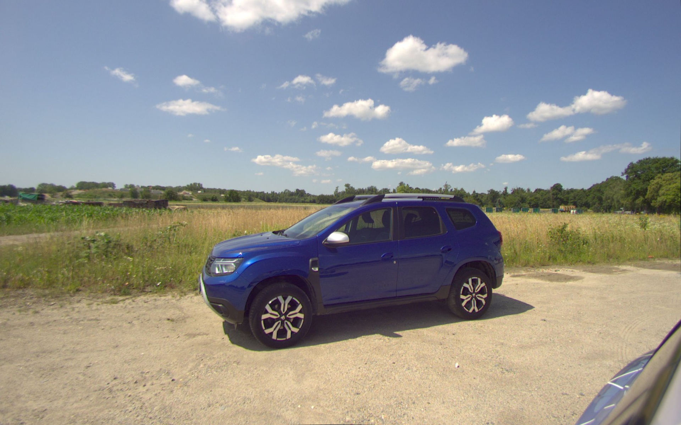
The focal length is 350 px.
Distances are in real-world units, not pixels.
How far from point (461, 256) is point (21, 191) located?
6974 cm

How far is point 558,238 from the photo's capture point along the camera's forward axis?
10.8m

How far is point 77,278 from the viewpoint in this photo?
5.90 m

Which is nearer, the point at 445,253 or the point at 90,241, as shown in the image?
the point at 445,253

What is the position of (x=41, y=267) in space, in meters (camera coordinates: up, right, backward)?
(-0.96, -4.92, -5.88)

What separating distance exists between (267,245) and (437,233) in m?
2.25

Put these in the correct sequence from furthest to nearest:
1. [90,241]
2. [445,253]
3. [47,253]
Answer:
[90,241] → [47,253] → [445,253]

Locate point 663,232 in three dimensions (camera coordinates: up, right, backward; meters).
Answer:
(-0.78, 11.29, -12.13)

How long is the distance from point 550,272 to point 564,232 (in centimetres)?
307

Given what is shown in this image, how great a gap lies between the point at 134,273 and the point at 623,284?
9613 millimetres

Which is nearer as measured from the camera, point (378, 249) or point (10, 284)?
point (378, 249)

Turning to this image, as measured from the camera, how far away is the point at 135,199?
52430 millimetres

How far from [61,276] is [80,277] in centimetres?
32

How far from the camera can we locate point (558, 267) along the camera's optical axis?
9.37 m

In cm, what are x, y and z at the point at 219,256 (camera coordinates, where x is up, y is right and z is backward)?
(-52, -132, -398)

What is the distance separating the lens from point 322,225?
4177 mm

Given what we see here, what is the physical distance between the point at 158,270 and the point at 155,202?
53048 mm

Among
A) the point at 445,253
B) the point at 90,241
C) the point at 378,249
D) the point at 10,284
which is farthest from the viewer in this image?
the point at 90,241

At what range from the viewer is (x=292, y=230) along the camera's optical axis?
480cm

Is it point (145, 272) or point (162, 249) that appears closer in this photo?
point (145, 272)

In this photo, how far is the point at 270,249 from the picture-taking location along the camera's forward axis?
3858 millimetres

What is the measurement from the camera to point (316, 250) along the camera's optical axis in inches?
159

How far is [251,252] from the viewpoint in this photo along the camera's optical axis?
3776 mm
